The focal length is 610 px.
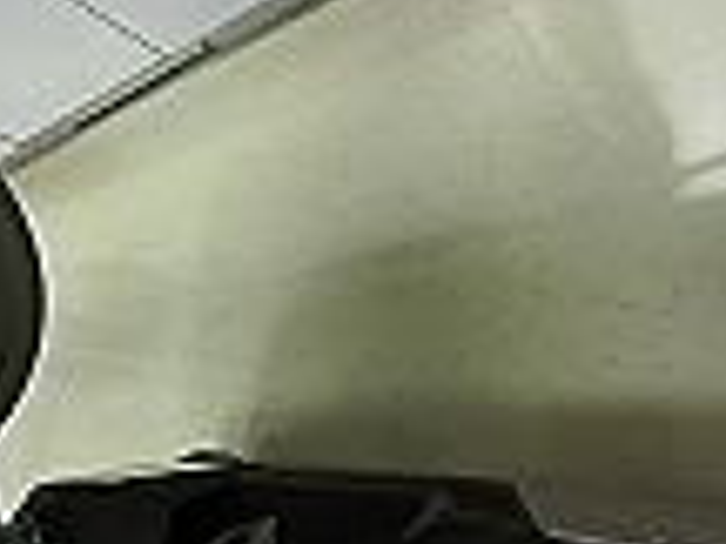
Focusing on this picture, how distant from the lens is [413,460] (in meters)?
0.633

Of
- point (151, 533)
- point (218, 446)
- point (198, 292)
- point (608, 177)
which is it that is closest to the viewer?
point (151, 533)

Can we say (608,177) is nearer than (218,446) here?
Yes

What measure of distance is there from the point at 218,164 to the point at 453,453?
603 mm

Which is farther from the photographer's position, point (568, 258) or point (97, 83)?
point (97, 83)

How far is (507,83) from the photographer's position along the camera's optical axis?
0.693 meters

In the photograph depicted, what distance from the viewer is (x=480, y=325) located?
630 millimetres

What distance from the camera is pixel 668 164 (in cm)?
56.6

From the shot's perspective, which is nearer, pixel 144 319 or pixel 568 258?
pixel 568 258

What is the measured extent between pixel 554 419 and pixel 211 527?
316 mm

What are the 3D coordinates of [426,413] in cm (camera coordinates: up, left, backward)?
(-15.0, -6.8, -63.9)

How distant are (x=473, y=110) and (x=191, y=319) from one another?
1.661ft

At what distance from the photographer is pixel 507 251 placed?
25.05 inches

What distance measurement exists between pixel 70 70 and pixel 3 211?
95.4 centimetres

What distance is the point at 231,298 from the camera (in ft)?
2.845

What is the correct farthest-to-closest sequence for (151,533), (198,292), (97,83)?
(97,83), (198,292), (151,533)

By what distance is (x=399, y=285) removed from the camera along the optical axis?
70.3 cm

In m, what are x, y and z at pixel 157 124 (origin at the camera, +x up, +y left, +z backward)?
(0.271, 0.375, -1.130)

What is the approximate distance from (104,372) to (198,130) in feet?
1.438

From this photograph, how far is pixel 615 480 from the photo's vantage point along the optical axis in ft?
1.692

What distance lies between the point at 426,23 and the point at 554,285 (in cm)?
39.9

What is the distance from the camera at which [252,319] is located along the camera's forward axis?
32.71 inches

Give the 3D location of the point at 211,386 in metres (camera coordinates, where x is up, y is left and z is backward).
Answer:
(-0.159, 0.210, -0.845)
